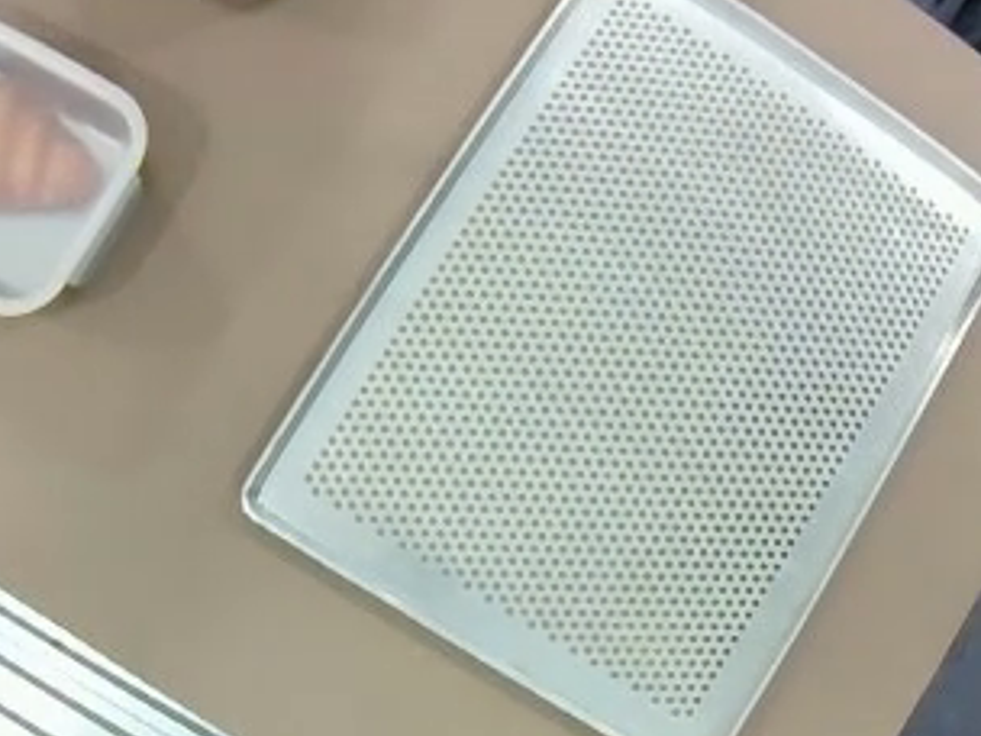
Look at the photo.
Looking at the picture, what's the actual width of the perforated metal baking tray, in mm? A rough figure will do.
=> About 305 millimetres.
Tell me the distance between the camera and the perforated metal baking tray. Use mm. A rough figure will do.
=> About 647 millimetres.
